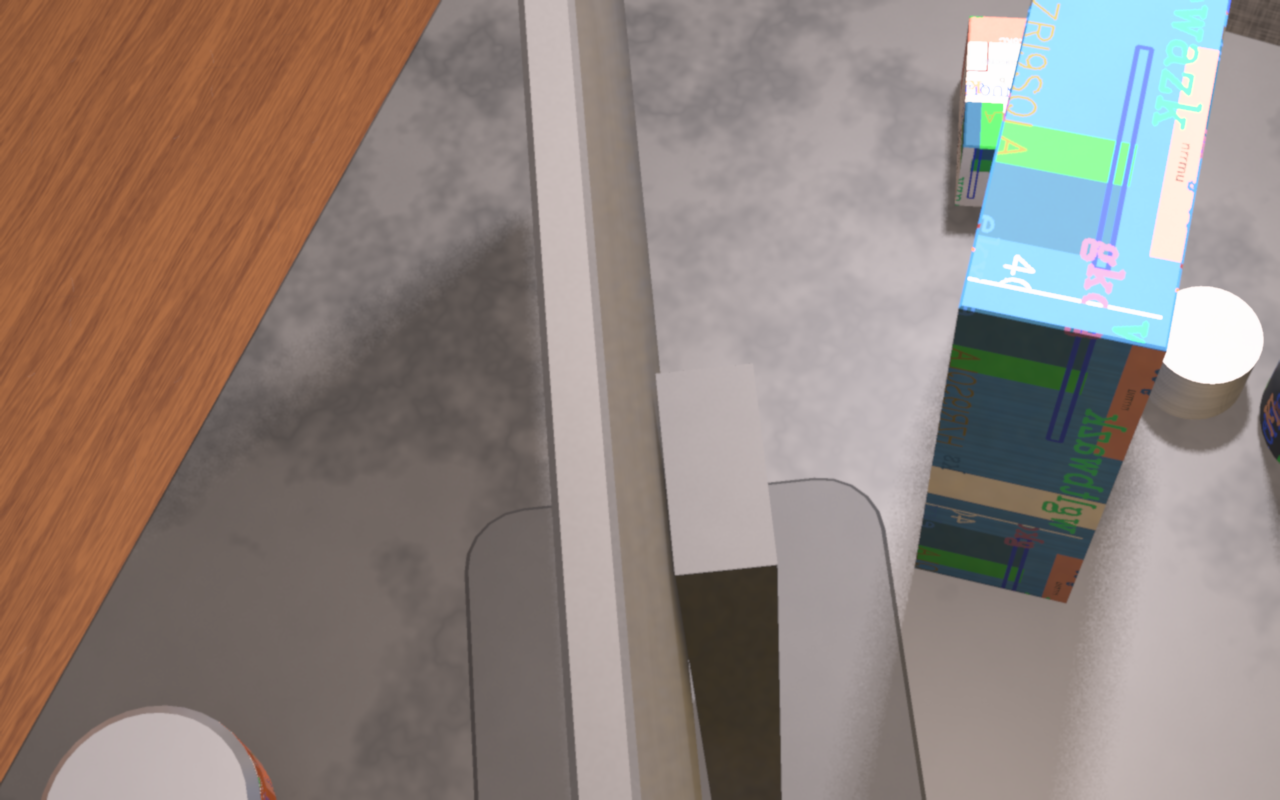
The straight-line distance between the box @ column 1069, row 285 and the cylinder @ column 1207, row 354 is 216 mm.
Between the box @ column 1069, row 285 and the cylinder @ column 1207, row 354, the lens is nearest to the box.
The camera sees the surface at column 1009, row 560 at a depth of 705 mm.
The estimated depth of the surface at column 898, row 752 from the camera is 699 mm.
